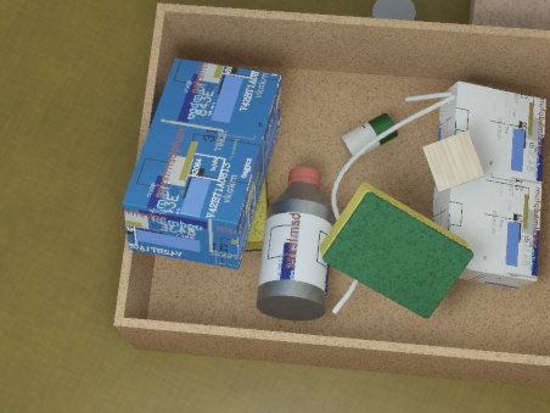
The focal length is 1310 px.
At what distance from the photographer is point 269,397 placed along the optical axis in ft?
3.985

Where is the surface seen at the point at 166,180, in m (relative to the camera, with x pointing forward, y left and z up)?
(1.100, 0.091, 0.021)

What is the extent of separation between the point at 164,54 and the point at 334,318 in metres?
0.292

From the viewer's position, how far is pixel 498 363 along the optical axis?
1.105 m

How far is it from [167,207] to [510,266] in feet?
1.061

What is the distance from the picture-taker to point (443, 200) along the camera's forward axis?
1.200m

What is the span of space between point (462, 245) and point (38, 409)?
42.5 cm

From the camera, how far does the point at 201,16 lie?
120.0cm

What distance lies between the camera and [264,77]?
3.854 feet

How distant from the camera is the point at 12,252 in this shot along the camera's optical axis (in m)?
1.267

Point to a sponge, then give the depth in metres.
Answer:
(396, 251), 1.111 metres

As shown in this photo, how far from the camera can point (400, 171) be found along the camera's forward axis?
4.150 ft

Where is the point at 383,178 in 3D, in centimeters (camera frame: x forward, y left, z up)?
(126.4, -10.5, 2.7)

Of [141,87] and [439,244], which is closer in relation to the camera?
[439,244]

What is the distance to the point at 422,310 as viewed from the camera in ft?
3.716

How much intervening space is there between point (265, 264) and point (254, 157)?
0.108 m
